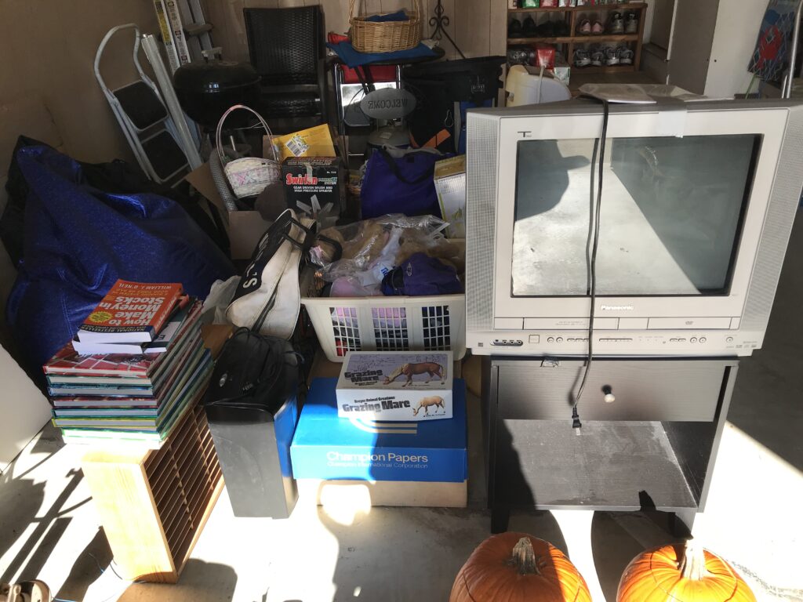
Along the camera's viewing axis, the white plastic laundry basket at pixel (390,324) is 2.41 meters out.
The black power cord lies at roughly 1.79 meters from the camera.
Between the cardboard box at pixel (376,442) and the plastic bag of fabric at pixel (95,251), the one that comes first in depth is the cardboard box.
